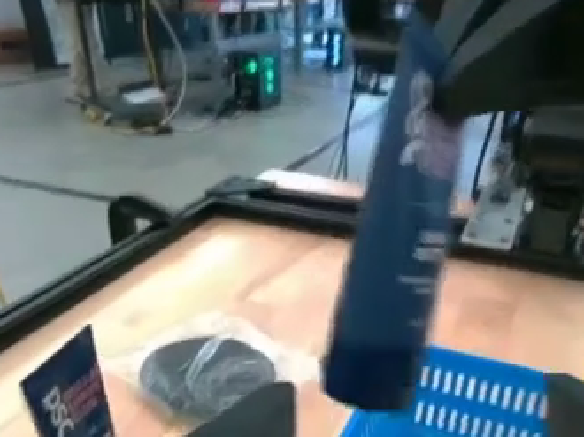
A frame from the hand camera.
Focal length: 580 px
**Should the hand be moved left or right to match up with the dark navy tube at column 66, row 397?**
left

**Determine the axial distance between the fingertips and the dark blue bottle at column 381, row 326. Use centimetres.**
4.5 cm

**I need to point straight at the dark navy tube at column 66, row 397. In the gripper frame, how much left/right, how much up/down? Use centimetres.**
14.1 cm left / 7.3 cm down

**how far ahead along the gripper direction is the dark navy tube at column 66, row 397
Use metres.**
0.123 m

